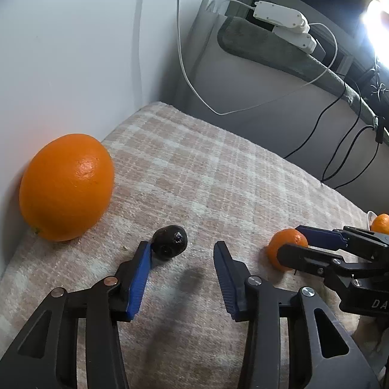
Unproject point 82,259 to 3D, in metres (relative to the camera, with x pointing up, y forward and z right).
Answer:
(-0.043, 0.101, -0.074)

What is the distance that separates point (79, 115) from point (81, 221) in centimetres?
9.1

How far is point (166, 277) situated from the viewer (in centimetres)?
11.3

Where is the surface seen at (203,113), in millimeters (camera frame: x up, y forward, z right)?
(186, 395, 21)

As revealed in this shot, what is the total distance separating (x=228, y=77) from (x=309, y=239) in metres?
0.335

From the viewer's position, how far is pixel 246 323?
104 millimetres

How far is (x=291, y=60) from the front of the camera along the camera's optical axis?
10.01 inches

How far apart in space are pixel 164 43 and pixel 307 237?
11.94 inches

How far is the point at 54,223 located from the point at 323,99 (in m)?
0.471

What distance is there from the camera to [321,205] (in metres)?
0.232

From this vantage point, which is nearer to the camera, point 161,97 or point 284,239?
point 284,239

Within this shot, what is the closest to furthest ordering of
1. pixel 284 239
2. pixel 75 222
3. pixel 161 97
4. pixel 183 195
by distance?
pixel 75 222 → pixel 284 239 → pixel 183 195 → pixel 161 97

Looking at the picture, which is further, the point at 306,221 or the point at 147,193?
the point at 306,221

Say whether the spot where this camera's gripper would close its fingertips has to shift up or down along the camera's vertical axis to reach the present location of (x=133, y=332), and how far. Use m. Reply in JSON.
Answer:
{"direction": "down", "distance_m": 0.044}

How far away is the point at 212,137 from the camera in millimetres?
239

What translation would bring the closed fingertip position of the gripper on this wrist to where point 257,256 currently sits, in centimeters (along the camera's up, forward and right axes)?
(-1.4, 1.5, 6.2)

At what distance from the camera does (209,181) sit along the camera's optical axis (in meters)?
0.183

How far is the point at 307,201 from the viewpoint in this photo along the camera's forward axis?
0.220 m

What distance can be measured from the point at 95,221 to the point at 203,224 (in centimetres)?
8.4

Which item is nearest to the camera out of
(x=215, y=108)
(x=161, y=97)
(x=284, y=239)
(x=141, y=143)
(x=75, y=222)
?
(x=75, y=222)

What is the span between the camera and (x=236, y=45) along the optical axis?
26.5 cm

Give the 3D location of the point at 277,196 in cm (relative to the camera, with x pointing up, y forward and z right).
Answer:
(-0.3, 20.4, 9.9)

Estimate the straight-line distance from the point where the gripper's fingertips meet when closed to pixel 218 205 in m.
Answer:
0.057

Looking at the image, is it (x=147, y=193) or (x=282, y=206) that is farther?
(x=282, y=206)

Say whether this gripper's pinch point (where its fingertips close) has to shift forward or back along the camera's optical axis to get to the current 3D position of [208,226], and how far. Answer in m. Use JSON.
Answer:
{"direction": "forward", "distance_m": 0.021}

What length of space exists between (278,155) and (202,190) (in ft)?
1.074

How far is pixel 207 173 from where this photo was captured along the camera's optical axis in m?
0.190
